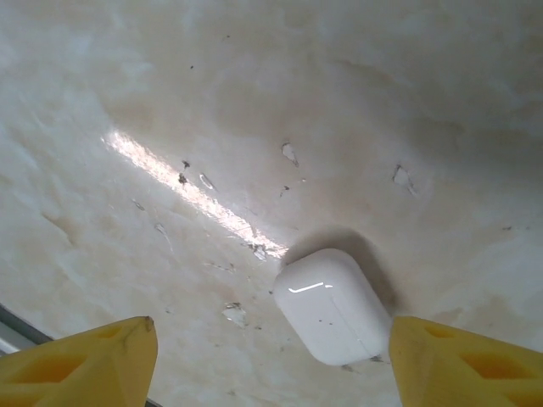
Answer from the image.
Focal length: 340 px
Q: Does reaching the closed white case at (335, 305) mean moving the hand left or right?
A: right
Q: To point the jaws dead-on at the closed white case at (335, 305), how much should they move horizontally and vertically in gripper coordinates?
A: 2.9 cm to the right / 3.4 cm down
